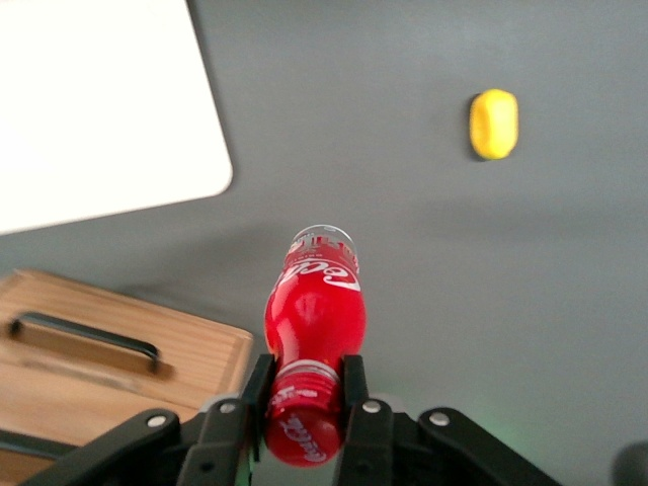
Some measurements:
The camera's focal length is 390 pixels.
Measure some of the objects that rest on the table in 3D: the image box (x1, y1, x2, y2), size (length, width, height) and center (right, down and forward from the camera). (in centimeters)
1. yellow block: [470, 89, 518, 159]; [7.7, 4.4, 4.6]; [20.0, -14.3, 46.1] cm

